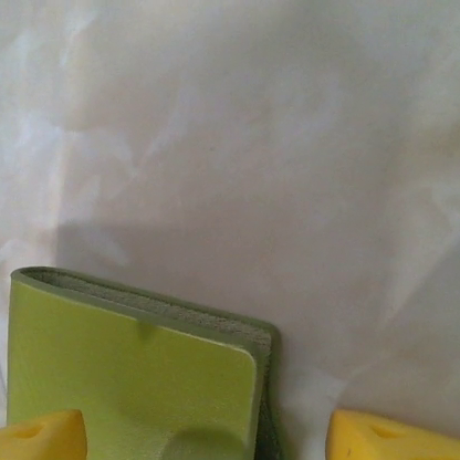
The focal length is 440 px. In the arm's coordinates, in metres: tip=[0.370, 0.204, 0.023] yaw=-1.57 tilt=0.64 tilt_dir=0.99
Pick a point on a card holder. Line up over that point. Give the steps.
Card holder: at (137, 379)
Going straight down, the gripper lands at: (208, 432)
Error right in the picture ≈ -0.015 m
Error up in the picture ≈ 0.010 m
Picture right, in the arm's axes = (cos(yaw), sin(yaw)) = (cos(-1.57), sin(-1.57)) = (0.001, -1.000)
Picture up, in the arm's axes = (-sin(yaw), cos(yaw)) = (1.000, 0.001)
Move = error right × picture right + error up × picture up = -0.015 × (0.001, -1.000) + 0.010 × (1.000, 0.001) = (0.010, 0.015) m
Goal = tip + move = (0.370, 0.204) + (0.010, 0.015) = (0.380, 0.219) m
Distance to move = √(0.010² + 0.015²) = 0.018 m
Lined up before the move (within 0.02 m)? 0.018 < 0.02, so yes
